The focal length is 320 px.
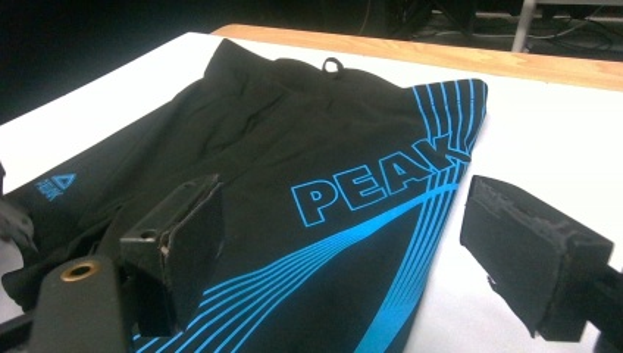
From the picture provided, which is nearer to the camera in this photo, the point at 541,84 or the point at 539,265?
the point at 539,265

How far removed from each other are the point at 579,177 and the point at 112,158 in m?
0.402

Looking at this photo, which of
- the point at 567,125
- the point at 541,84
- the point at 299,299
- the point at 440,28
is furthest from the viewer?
the point at 440,28

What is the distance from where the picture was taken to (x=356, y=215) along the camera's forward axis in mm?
222

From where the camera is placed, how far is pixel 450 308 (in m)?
0.168

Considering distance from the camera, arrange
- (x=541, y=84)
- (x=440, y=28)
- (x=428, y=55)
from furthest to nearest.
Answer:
(x=440, y=28) > (x=428, y=55) > (x=541, y=84)

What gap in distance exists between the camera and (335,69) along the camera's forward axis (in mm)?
388

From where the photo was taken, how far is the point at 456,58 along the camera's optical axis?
1.320 feet

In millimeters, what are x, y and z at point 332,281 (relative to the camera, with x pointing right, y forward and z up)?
(13, 189, -62)

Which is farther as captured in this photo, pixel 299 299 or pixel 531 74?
pixel 531 74

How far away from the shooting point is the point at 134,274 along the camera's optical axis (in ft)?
0.213

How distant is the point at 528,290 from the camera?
0.070 meters

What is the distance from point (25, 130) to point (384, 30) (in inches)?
58.95

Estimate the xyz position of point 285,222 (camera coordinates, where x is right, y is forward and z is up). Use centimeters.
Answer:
(-1.8, 22.9, -3.3)

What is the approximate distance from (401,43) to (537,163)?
30.1cm

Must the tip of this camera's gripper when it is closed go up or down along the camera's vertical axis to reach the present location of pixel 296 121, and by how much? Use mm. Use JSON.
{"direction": "up", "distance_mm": 60}

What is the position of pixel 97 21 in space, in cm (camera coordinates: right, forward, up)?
(-37.5, 55.7, 27.2)

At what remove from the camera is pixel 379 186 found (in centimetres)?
23.7

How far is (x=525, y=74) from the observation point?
0.350 meters

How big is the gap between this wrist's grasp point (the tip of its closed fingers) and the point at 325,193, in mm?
130

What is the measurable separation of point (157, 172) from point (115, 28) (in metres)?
0.446

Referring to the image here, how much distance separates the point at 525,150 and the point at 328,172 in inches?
5.89

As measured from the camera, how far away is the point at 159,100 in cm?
42.0

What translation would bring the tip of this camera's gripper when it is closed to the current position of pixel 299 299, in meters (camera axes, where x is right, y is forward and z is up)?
(-0.016, 0.072, -0.065)

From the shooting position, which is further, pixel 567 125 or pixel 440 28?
pixel 440 28

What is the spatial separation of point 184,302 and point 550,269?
0.078 meters

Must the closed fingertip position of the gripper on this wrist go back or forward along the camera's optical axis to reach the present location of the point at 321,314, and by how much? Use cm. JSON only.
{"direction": "forward", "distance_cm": 6.4}
